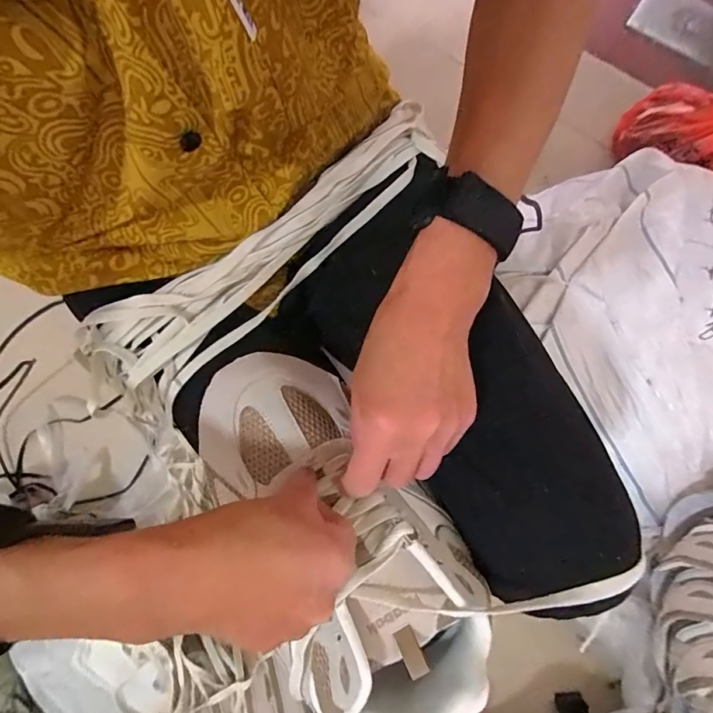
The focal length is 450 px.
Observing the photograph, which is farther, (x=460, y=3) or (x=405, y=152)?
(x=460, y=3)

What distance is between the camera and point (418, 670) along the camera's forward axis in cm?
24.4

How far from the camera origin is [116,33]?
0.624 ft

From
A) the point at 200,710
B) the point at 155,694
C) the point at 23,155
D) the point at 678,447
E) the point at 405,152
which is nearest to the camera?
the point at 23,155

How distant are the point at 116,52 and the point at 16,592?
0.23m

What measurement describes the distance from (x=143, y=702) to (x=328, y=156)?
0.60 meters

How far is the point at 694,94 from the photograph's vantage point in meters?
0.66

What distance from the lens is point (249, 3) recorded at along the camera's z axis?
0.20 meters

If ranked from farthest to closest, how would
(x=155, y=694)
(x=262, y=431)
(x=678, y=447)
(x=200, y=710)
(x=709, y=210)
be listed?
1. (x=709, y=210)
2. (x=678, y=447)
3. (x=155, y=694)
4. (x=200, y=710)
5. (x=262, y=431)

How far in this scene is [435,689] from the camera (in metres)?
0.27

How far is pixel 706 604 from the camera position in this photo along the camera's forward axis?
19.58 inches

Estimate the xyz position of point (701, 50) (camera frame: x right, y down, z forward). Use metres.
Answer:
(0.569, -0.505, 0.738)

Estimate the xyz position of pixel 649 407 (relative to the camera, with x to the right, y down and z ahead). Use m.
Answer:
(0.378, 0.065, 0.577)

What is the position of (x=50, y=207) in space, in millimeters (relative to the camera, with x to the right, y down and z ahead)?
(-172, -84, 251)

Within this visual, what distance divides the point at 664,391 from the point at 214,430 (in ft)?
1.86

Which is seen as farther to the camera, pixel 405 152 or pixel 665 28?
pixel 665 28

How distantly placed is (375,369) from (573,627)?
0.60 m

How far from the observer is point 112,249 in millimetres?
305

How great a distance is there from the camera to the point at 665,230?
61.1cm

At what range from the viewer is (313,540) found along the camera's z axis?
20.9 centimetres

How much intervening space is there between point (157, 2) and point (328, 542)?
25.1 centimetres

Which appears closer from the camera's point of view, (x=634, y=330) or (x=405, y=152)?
(x=405, y=152)

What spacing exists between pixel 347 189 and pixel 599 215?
0.40m
